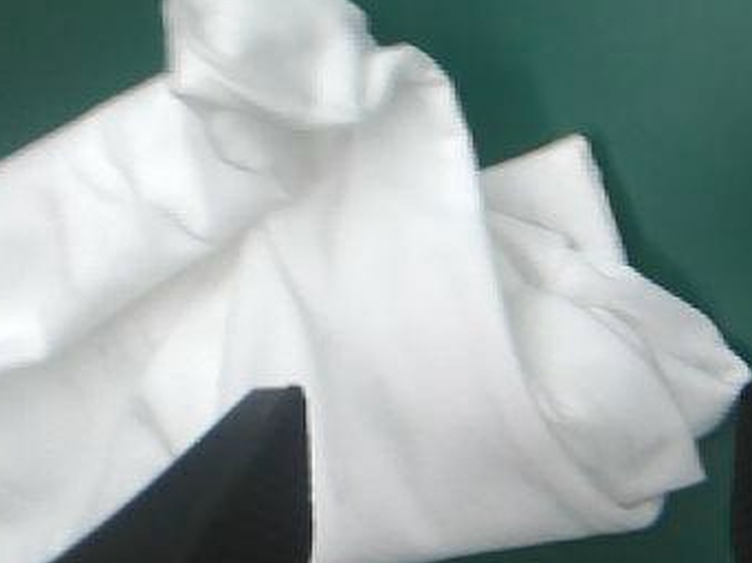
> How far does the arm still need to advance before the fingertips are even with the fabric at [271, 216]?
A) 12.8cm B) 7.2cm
A
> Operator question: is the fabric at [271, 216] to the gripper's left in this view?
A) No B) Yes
B
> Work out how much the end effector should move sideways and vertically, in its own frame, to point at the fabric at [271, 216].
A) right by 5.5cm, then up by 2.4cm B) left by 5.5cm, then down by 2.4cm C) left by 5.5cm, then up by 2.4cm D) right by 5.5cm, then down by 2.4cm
B
